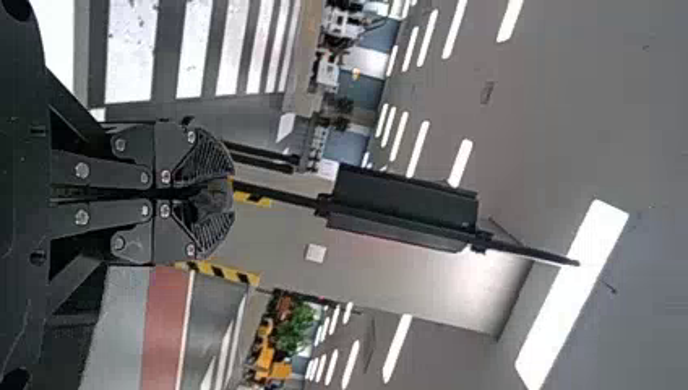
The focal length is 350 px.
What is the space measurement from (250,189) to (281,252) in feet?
3.215

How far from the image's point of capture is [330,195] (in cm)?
167.2

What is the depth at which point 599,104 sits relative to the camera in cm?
221.6

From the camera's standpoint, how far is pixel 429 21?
7949mm

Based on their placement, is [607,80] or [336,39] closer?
[607,80]

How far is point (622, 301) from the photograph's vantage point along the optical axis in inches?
68.24

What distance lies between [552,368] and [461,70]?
4.144m

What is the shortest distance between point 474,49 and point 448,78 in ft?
2.874

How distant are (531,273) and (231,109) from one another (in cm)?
307.1

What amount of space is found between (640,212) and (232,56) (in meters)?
3.245

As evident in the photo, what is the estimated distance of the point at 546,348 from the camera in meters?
2.153

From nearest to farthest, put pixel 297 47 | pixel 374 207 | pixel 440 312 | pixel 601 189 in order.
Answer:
pixel 374 207, pixel 601 189, pixel 440 312, pixel 297 47

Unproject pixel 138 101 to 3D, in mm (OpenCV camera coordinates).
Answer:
(-1138, -506, 1926)

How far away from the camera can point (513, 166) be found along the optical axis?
10.089 ft

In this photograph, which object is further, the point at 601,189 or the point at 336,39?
the point at 336,39

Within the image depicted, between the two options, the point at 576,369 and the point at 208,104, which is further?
the point at 208,104

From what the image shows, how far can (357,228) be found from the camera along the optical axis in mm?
1715

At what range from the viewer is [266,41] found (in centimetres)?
429.5

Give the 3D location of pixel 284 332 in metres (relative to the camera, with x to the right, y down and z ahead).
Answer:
(-1.580, 3.665, 9.220)

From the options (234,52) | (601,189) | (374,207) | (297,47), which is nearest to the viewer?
(374,207)

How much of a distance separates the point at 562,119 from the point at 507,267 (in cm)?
115.7

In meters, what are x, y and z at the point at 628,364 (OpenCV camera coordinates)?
(1.326, 0.802, 1.626)

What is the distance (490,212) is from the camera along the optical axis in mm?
3278
